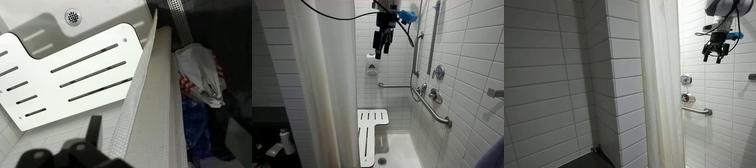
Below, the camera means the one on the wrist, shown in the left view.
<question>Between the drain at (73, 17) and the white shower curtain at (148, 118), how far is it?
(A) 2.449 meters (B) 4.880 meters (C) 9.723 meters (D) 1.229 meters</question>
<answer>D</answer>
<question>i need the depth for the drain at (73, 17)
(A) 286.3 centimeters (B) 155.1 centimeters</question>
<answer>B</answer>
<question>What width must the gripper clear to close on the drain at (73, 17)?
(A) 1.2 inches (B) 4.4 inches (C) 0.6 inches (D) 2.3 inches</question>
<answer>B</answer>
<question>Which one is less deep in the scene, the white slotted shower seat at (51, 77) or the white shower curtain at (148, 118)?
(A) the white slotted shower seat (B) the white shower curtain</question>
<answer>B</answer>
